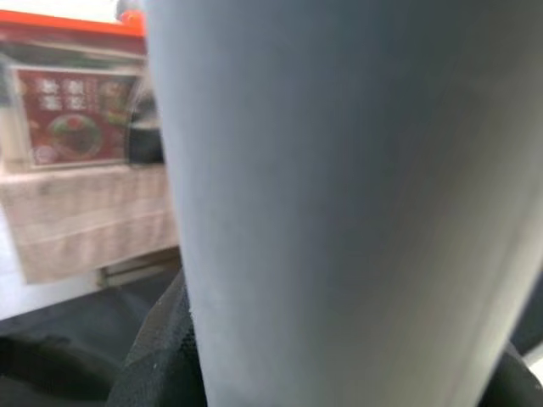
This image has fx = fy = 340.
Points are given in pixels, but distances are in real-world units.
How far would I have to move to get from the spot at pixel column 416, row 388 to the spot at pixel column 400, row 68 in a straight line? No need to be exact. Answer: 0.05 meters
Give me the range from the camera to the spot at pixel column 432, row 375. No need to be exact. Answer: 0.06 meters
Out of the spot at pixel column 109, row 248 and the spot at pixel column 327, row 372, which is closer in? Answer: the spot at pixel column 327, row 372
how far is the spot at pixel column 109, row 248 from the spot at pixel column 475, row 125 in real life
No need to be exact. Answer: 0.75 meters
Based on this photo, what's the distance between the spot at pixel column 432, row 375 and the spot at pixel column 318, row 387? No need to be exact. Answer: 0.02 meters
Which object, the spot at pixel column 318, row 387 or the spot at pixel column 400, row 68, has more distance to the camera? Answer: the spot at pixel column 318, row 387
